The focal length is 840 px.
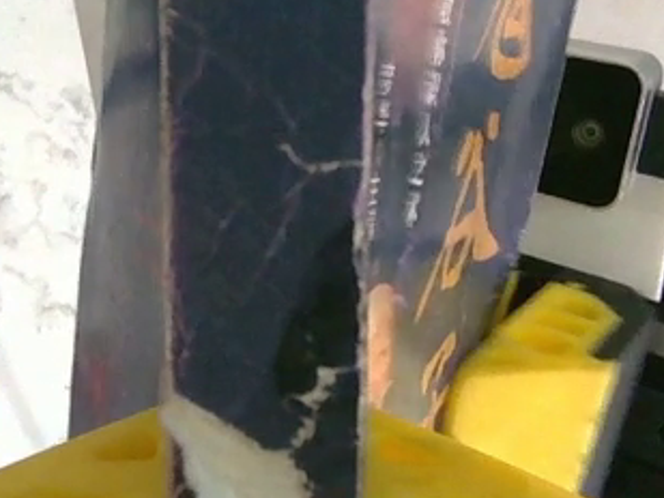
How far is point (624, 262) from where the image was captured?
24.6 centimetres

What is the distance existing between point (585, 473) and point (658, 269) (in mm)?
79

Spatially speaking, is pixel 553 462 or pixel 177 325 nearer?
pixel 177 325

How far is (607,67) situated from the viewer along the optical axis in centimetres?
23.1

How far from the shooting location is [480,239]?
0.182m

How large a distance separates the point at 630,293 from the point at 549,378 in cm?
5.9

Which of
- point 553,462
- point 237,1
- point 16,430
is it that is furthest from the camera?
point 16,430

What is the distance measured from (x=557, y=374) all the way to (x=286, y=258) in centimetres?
14.0

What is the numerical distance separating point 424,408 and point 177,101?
0.133 meters

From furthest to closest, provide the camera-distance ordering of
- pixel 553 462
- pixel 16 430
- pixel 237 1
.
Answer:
pixel 16 430 → pixel 553 462 → pixel 237 1

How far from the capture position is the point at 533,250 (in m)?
0.253

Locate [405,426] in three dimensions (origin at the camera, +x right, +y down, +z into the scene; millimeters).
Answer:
(7, 18, 87)

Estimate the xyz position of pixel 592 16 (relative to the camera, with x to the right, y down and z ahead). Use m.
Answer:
(0.212, -0.191, 0.695)

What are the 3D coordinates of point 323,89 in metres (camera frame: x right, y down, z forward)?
(-0.001, -0.010, 0.052)

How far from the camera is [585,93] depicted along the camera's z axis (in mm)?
236

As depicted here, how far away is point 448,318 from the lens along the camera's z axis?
0.176m

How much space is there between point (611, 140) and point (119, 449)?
0.626 feet

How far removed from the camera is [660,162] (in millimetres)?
236

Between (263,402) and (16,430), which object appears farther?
(16,430)

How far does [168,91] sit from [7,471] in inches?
1.65

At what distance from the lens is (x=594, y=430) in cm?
18.6

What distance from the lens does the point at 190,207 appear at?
0.175ft
